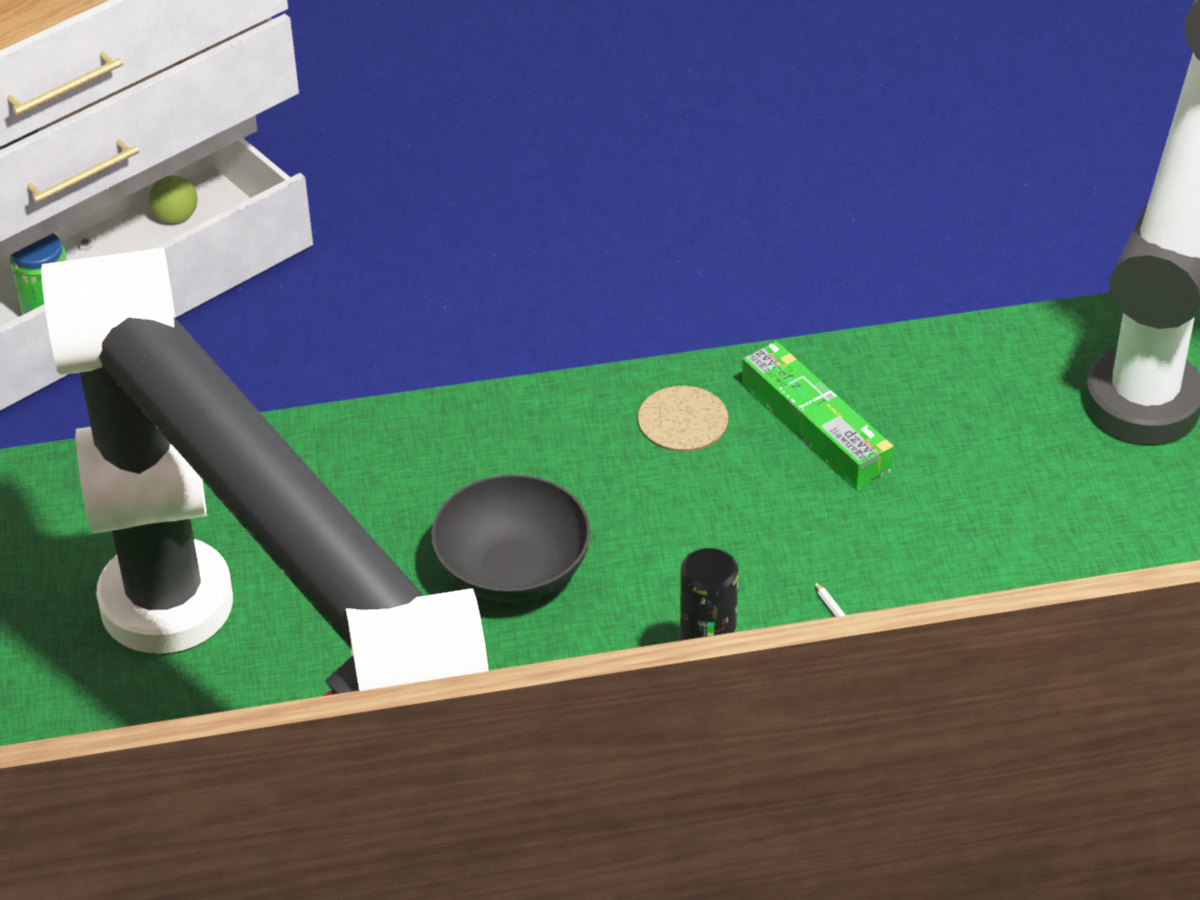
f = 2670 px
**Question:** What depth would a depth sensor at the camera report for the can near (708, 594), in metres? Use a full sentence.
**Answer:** The distance between the lens and the can near (708, 594) is 2.44 metres.

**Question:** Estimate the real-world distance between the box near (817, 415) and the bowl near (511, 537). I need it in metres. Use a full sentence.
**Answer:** The direct distance between the box near (817, 415) and the bowl near (511, 537) works out to 0.34 metres.

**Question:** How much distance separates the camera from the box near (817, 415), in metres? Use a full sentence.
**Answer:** The depth of the box near (817, 415) is 2.72 metres.

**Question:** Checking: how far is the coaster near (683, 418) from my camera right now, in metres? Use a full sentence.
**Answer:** The distance from the camera to the coaster near (683, 418) is 2.77 metres.

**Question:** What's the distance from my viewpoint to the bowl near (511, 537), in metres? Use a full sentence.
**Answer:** In camera coordinates, the bowl near (511, 537) has a depth of 2.66 metres.

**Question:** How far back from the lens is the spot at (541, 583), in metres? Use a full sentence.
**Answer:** The camera depth at the spot at (541, 583) is 2.55 metres.

